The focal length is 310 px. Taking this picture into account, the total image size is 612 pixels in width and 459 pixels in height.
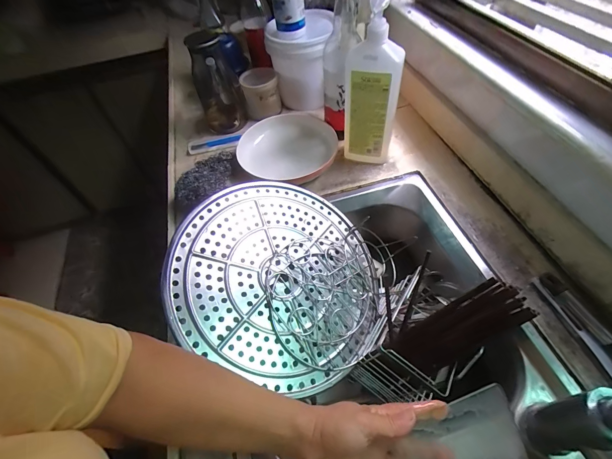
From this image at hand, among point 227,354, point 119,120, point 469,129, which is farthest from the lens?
point 119,120

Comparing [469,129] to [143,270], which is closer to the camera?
[469,129]

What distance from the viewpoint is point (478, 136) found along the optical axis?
0.55m

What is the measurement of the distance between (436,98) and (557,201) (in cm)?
31.3

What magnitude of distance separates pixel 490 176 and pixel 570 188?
0.13 metres

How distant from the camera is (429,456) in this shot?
1.073 feet

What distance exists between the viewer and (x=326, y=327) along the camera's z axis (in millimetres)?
464

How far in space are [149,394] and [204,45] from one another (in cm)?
57.3

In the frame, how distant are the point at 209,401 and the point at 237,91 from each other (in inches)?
24.30

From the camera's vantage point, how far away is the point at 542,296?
1.376 ft

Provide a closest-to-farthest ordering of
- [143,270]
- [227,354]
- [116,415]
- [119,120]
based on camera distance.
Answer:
[116,415] < [227,354] < [119,120] < [143,270]

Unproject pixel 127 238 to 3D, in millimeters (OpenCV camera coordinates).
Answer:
(-904, 47, 1559)

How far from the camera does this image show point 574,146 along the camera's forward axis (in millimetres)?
389

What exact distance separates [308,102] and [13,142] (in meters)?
1.49

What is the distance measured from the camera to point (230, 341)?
40.7cm

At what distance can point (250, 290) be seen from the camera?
0.45 meters

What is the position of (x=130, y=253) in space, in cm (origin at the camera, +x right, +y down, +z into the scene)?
(-87.3, 12.1, 153.5)

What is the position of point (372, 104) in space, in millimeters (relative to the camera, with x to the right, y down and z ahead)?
(110, -207, 511)

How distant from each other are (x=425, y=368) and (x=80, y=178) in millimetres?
1826

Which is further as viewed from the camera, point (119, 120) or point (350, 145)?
point (119, 120)

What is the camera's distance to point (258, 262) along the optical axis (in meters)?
0.47

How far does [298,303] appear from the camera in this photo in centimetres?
46.5

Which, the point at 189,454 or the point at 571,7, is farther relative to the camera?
the point at 571,7
